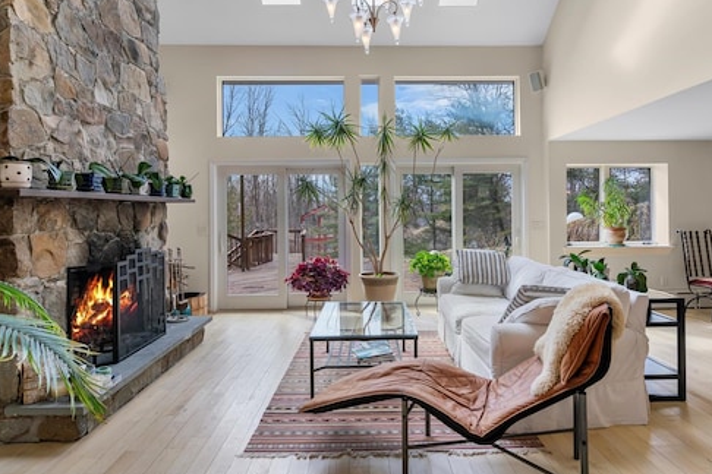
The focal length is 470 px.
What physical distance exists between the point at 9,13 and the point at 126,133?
4.17ft

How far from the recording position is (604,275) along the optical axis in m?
3.84

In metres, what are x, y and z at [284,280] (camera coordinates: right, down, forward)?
(-0.86, 0.52, 5.86)

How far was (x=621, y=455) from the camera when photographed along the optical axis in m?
2.45

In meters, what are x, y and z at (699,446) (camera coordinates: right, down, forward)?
(1.84, 1.12, 2.51)

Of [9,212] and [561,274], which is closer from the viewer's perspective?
[9,212]

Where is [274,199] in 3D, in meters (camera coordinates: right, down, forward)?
(-1.06, -0.50, 6.22)

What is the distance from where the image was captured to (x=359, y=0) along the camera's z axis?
3960mm

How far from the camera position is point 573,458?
7.93 feet

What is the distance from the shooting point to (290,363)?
4.06m

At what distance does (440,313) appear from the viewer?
15.2ft

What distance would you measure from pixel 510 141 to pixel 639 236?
7.05 ft

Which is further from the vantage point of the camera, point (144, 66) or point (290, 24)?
point (290, 24)

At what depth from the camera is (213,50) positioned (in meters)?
5.99

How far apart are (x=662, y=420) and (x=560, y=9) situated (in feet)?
15.0

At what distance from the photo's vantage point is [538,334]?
271 centimetres

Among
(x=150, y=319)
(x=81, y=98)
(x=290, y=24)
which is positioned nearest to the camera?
(x=81, y=98)

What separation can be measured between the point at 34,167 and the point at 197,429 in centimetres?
173

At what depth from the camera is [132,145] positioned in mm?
3893

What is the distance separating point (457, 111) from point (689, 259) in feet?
11.5

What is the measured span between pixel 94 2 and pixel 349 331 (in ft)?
9.62

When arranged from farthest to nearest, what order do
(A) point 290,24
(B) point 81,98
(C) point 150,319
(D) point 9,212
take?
(A) point 290,24, (C) point 150,319, (B) point 81,98, (D) point 9,212

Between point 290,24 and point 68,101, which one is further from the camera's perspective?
point 290,24
